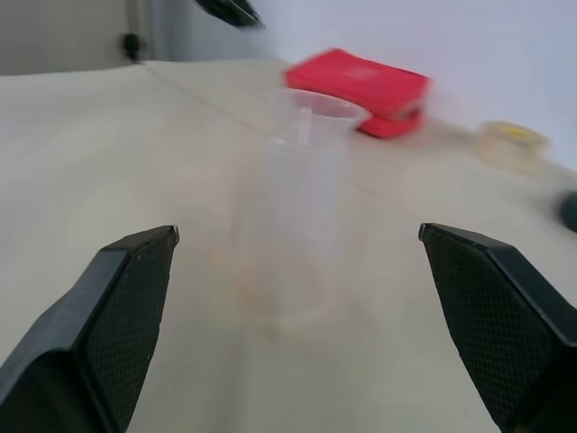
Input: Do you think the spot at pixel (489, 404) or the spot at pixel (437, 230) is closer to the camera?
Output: The spot at pixel (489, 404)
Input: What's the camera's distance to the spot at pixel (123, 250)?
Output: 7.4 cm
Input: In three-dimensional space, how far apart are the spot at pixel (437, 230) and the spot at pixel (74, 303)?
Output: 8.4 cm
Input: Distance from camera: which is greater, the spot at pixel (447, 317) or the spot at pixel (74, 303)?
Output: The spot at pixel (447, 317)
